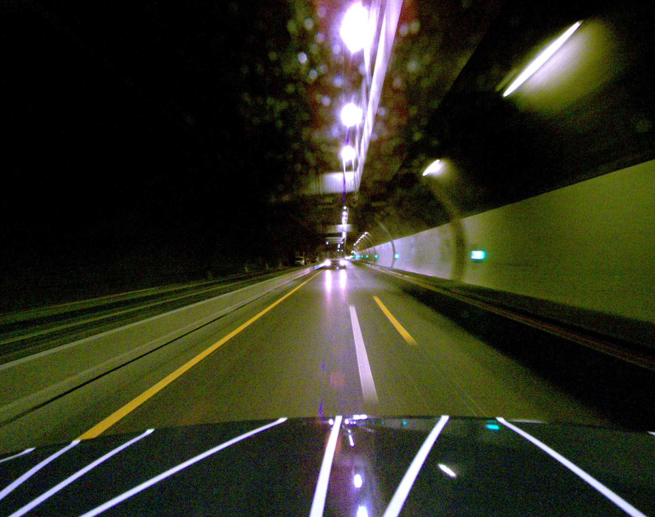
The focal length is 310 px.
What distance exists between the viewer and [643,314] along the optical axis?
18.6ft

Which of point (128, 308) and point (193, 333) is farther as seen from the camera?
point (128, 308)

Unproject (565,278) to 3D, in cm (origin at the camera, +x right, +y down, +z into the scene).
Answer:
(623, 53, 794)

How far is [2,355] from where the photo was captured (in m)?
6.25

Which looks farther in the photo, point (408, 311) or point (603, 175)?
point (408, 311)

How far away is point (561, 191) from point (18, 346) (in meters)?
13.0

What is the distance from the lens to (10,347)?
6834 millimetres

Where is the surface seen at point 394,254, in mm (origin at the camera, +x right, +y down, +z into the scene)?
(7802, -481, 36046)

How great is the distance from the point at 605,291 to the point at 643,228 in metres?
1.54

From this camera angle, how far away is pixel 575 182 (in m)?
7.24

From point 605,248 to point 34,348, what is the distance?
1232 centimetres

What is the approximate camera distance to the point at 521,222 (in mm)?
9846

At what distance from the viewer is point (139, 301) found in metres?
13.7

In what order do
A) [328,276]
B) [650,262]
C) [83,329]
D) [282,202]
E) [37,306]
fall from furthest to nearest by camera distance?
[328,276] → [282,202] → [37,306] → [83,329] → [650,262]

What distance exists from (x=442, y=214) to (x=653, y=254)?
11.2 m

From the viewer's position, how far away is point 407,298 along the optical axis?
11.4m

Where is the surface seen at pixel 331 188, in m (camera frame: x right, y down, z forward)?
(0.26, -4.11, 18.60)

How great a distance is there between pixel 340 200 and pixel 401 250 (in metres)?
12.3

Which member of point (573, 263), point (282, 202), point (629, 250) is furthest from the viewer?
point (282, 202)

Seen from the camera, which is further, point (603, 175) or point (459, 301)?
point (459, 301)

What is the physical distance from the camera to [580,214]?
24.2 ft

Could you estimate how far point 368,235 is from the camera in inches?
2127

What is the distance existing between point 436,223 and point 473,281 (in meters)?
5.58
